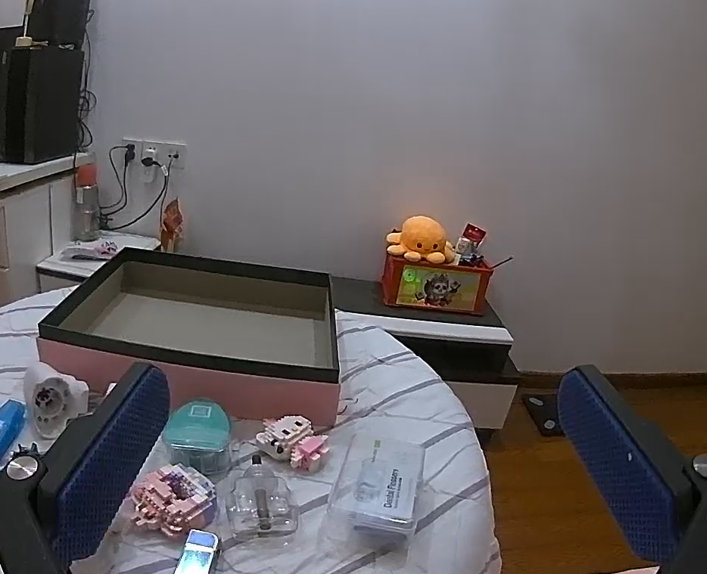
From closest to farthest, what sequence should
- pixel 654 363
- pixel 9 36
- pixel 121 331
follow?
pixel 121 331 < pixel 9 36 < pixel 654 363

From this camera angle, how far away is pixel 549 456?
1.436m

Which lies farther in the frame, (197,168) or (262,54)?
(197,168)

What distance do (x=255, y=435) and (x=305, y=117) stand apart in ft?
4.199

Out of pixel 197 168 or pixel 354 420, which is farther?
pixel 197 168

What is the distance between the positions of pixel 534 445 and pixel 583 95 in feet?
4.154

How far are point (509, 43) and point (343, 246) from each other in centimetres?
92.5

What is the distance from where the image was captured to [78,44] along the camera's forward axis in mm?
1221

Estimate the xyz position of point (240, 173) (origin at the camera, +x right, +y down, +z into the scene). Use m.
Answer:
(-0.385, -0.379, 1.515)

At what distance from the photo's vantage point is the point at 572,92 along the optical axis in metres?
1.440

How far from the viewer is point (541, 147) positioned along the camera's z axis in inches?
59.56

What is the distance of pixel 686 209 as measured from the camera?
1.605 metres

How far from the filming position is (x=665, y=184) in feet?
5.142

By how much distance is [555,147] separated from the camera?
4.961 ft

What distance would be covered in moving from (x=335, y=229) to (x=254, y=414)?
1.241 metres

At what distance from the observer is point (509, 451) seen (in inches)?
57.15

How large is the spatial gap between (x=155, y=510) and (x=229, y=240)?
4.600 feet

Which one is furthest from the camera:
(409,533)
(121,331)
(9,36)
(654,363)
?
(654,363)

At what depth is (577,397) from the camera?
0.099m

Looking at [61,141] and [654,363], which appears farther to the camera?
[654,363]

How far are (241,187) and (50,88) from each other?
0.744 m

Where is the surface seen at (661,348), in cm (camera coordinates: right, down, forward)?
(143.9, 32.7, 184.4)

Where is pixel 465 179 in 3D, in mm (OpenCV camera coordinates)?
(389, -367, 1551)
